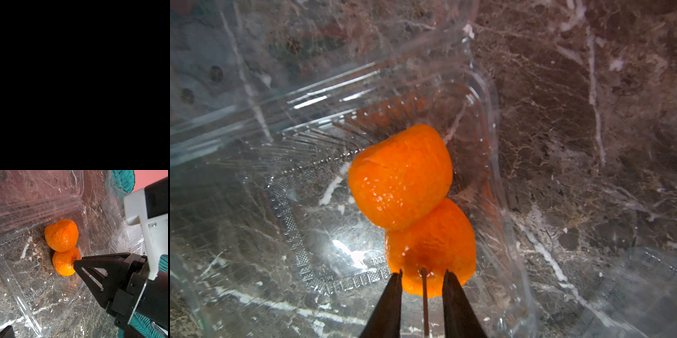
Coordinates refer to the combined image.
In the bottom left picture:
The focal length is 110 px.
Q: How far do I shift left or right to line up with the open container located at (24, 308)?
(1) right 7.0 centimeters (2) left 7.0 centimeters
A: (2)
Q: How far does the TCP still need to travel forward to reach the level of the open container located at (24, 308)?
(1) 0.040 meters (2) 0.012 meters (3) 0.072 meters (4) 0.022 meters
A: (3)
